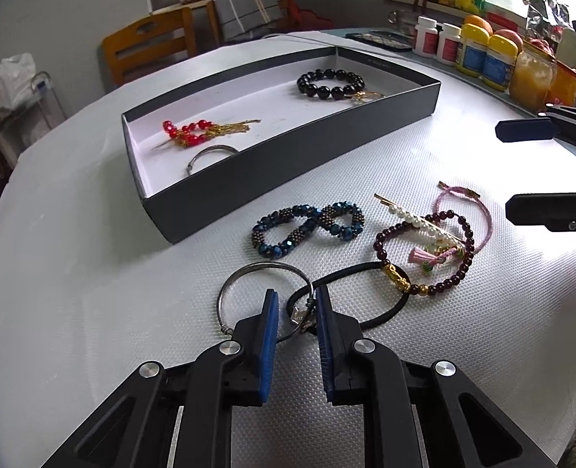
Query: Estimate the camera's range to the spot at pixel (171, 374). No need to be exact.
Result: It's 7 cm away.
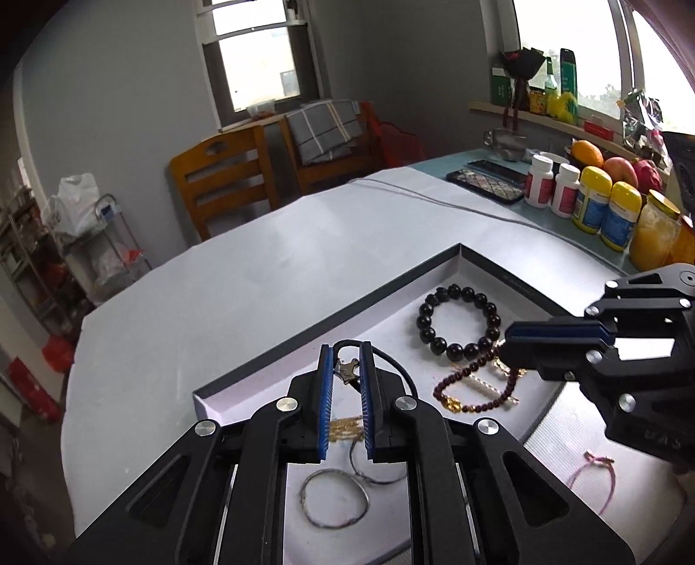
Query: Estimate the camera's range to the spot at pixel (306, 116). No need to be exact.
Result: It's 91 cm away.
